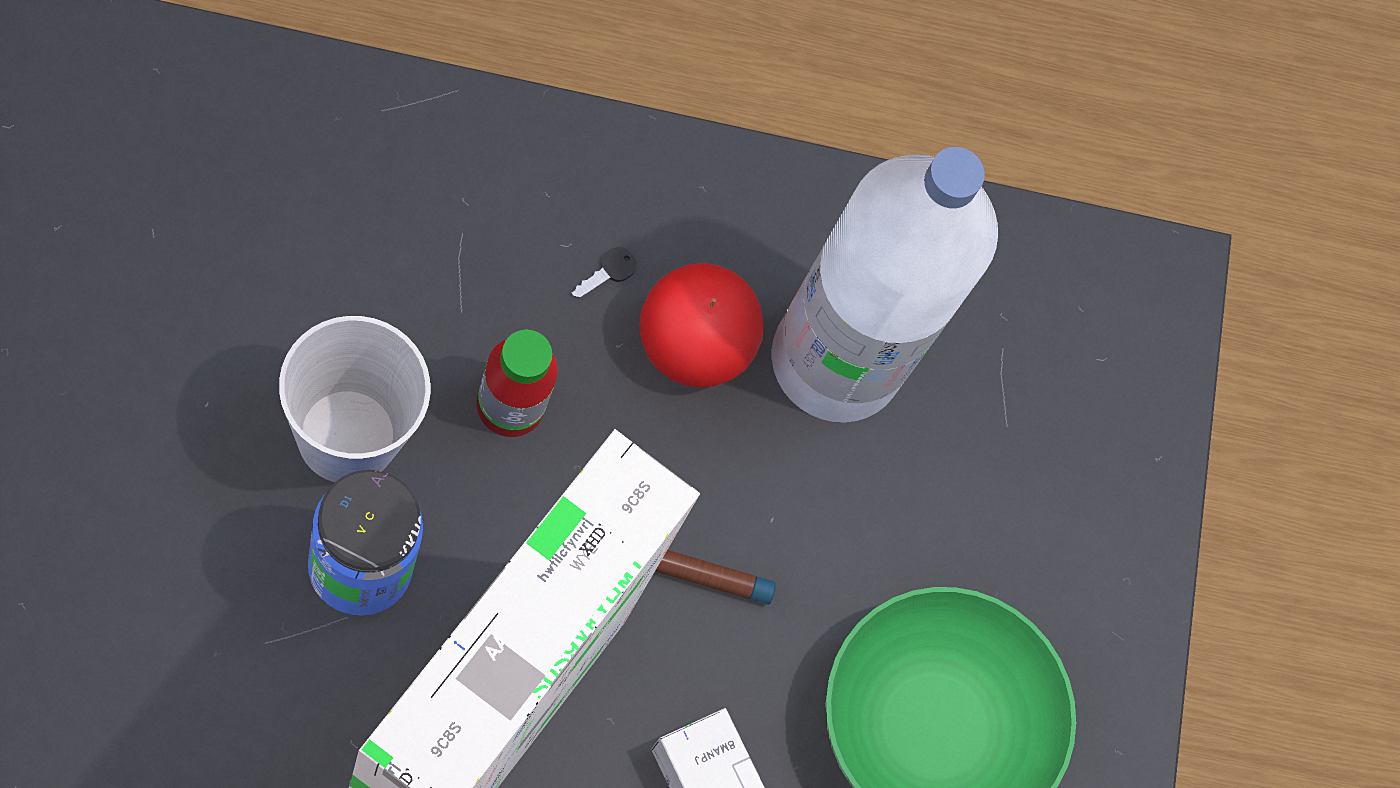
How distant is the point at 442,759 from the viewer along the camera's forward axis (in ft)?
4.598

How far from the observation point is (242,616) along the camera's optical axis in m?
1.700

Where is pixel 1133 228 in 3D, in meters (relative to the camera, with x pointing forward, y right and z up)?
(1.883, 0.292, 0.111)

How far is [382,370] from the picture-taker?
5.631 feet

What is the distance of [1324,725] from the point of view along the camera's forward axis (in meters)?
2.600

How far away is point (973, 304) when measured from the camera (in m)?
1.846

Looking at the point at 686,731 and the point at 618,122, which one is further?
the point at 618,122

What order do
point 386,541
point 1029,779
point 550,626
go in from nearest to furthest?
point 550,626, point 386,541, point 1029,779

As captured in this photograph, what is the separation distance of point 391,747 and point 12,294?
498 millimetres

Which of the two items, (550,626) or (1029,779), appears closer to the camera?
(550,626)

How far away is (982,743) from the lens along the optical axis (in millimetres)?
1748

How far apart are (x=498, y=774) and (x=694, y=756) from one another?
155 millimetres

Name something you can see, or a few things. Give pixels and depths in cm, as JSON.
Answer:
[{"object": "jar", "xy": [364, 542], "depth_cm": 161.2}]

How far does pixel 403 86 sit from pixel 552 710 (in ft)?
1.444

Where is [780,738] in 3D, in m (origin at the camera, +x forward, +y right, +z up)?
(1.732, 0.050, -0.213)

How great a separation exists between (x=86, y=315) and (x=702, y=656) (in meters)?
0.438

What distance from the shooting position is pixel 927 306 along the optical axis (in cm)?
160.2

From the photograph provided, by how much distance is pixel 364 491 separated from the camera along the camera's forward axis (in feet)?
5.321
